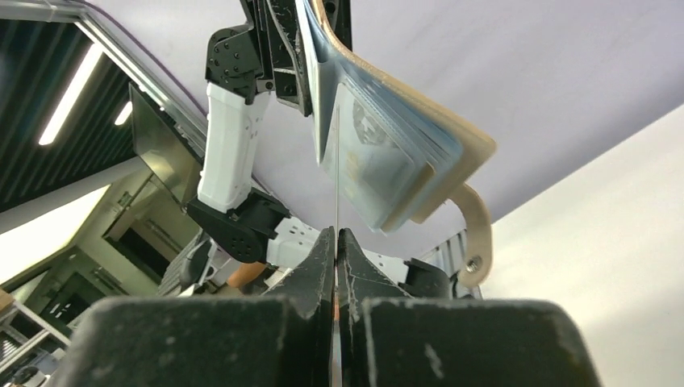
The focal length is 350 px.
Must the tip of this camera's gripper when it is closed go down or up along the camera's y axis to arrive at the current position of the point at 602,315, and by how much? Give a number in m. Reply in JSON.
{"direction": "down", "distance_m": 0.123}

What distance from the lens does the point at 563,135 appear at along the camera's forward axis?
0.65 metres

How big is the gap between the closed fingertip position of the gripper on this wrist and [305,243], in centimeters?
34.2

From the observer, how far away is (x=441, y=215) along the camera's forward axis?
0.78 meters

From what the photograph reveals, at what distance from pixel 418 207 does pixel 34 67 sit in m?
3.31

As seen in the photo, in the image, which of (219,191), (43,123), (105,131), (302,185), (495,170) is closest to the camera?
(219,191)

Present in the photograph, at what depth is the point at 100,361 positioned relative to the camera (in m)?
0.03

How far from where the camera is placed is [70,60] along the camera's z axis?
268.1 cm

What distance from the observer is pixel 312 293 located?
8.0 cm

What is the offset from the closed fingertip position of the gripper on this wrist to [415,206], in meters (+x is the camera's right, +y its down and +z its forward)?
(0.041, -0.011, 0.031)

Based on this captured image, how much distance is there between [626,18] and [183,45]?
0.82 meters

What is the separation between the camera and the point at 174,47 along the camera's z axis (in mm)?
747

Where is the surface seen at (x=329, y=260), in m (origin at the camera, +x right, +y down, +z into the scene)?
(-0.003, 0.020, 0.105)

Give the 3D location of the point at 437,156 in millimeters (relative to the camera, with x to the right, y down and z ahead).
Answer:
(43, -17, 154)

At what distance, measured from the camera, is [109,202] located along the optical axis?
4330 millimetres

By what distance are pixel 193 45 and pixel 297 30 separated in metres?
0.62

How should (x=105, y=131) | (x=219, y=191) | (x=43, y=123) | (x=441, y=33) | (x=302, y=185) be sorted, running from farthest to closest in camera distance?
(x=105, y=131) > (x=43, y=123) > (x=302, y=185) > (x=441, y=33) > (x=219, y=191)

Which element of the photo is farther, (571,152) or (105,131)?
(105,131)

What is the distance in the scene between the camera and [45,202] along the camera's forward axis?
368.4cm

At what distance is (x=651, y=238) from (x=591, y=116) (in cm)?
29.1

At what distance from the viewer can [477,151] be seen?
0.15 metres

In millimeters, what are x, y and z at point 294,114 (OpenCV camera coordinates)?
(-99, -173, 749)

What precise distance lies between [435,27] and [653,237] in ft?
1.50

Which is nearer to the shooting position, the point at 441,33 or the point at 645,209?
the point at 645,209

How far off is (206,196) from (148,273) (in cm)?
466.8

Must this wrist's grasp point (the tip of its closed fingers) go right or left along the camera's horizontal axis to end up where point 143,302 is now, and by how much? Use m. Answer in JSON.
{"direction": "left", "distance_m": 0.018}

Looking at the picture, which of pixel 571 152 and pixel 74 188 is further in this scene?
pixel 74 188
